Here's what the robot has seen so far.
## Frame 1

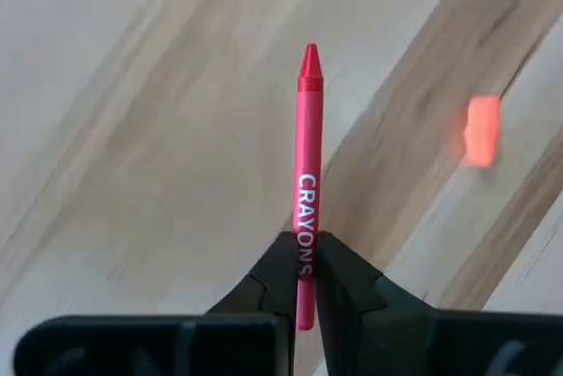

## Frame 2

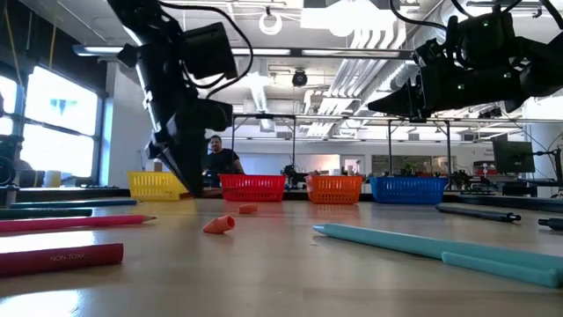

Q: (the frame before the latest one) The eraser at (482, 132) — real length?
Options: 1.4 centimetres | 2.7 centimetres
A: 2.7 centimetres
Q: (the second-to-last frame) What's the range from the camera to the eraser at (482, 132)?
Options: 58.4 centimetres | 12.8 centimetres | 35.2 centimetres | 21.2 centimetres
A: 12.8 centimetres
